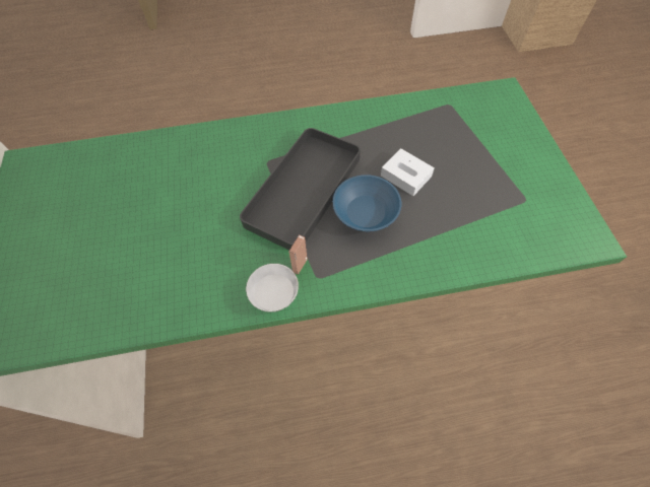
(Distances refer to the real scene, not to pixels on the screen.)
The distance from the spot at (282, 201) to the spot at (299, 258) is 6.9 in.
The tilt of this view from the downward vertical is 30°.
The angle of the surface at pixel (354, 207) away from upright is 89°.
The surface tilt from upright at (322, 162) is 90°.
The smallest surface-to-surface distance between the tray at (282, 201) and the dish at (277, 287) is 1.8 in.
